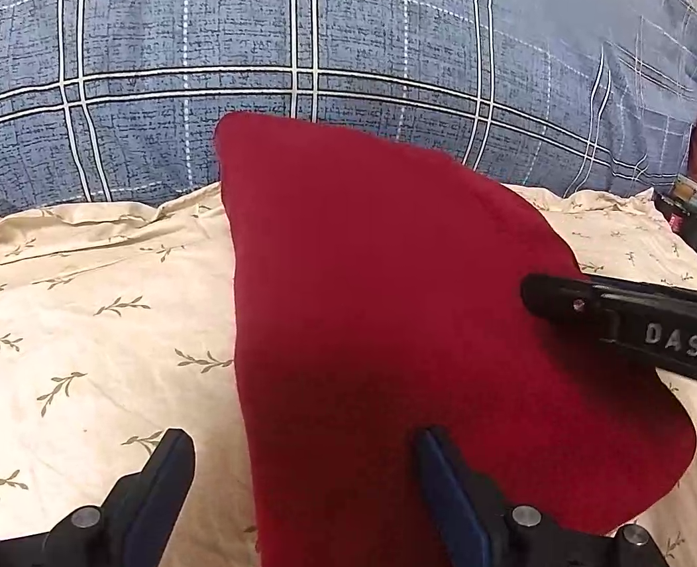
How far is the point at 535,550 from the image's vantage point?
0.200 feet

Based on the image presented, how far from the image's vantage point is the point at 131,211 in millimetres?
248

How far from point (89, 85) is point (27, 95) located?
0.145 ft

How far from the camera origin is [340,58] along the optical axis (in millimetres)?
259

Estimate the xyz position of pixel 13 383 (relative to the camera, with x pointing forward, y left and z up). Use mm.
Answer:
(136, 152, -42)

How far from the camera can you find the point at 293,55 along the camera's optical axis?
24.6cm

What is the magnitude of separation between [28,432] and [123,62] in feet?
0.715

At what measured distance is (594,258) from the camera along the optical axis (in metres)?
0.296

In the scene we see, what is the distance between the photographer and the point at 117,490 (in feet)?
0.237

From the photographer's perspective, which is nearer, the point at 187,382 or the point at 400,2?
the point at 187,382

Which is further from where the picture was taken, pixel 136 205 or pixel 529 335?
pixel 136 205

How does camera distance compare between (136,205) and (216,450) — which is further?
(136,205)

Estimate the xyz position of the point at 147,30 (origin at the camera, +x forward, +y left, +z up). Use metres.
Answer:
(0.201, 0.121, 0.166)

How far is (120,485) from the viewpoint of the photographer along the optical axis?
74 millimetres

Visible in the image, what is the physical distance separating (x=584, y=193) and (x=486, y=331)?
1.131 ft

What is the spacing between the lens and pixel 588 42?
1.032ft

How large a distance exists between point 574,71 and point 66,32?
42.9cm
